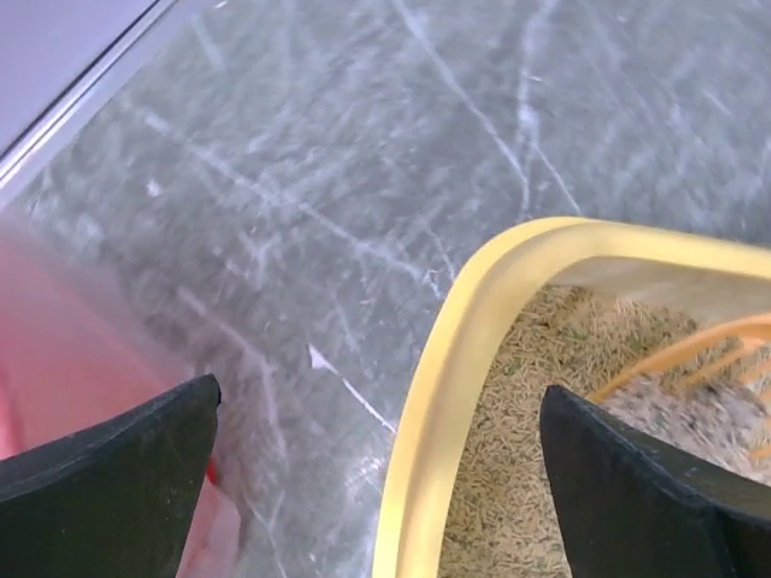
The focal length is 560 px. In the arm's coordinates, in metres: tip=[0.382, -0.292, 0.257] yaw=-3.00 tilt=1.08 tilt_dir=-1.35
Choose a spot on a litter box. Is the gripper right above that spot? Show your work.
Litter box: pixel (729, 271)
Where the gripper would land: (419, 411)
Error right in the picture ≈ 0.131 m
Error up in the picture ≈ 0.059 m
Picture right, in the arm's axes = (cos(yaw), sin(yaw)) = (cos(-3.00), sin(-3.00)) = (-0.990, -0.141)
Picture up, in the arm's axes = (-sin(yaw), cos(yaw)) = (0.141, -0.990)
Move = error right × picture right + error up × picture up = 0.131 × (-0.990, -0.141) + 0.059 × (0.141, -0.990) = (-0.121, -0.077) m
Target = tip + move = (0.382, -0.292) + (-0.121, -0.077) = (0.261, -0.369) m
Distance to move = √((-0.121)² + (-0.077)²) = 0.143 m
Lined up (within 0.02 m)? 0.143 ≥ 0.02, so no
